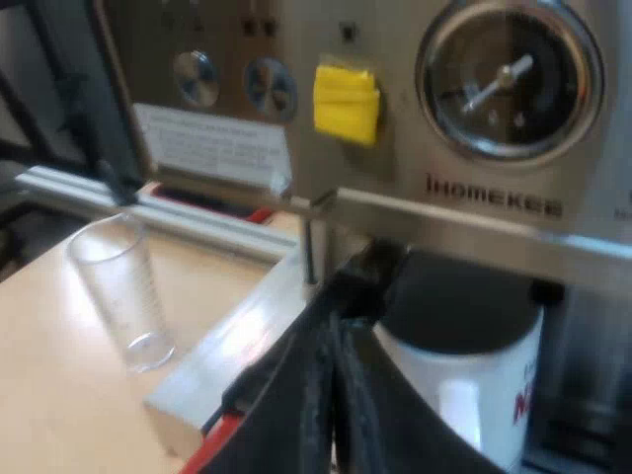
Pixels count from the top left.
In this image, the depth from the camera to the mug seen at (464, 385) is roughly 25 cm.
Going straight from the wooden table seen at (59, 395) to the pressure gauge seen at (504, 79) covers 44 cm.
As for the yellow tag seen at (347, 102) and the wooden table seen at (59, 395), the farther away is the wooden table.
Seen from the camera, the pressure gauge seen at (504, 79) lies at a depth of 15 cm.
